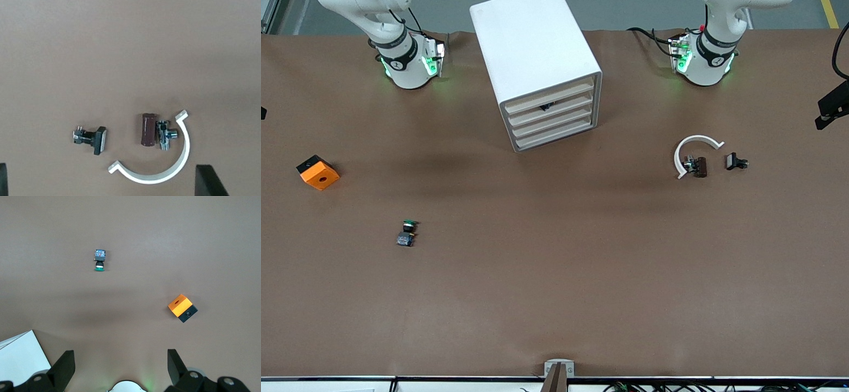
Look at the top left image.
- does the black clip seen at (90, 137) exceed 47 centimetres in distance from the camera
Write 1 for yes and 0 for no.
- 1
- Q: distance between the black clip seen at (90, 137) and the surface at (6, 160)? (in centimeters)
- 18.9 centimetres
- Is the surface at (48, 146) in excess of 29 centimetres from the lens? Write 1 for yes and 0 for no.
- 1
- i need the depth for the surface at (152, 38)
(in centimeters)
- 62.7 centimetres
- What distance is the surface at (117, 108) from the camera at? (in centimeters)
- 66.0 centimetres
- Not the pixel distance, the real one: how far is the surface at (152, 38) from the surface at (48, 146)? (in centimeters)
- 31.1 centimetres
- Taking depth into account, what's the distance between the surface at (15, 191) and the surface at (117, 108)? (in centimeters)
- 28.6 centimetres
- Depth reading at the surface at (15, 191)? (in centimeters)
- 70.0 centimetres
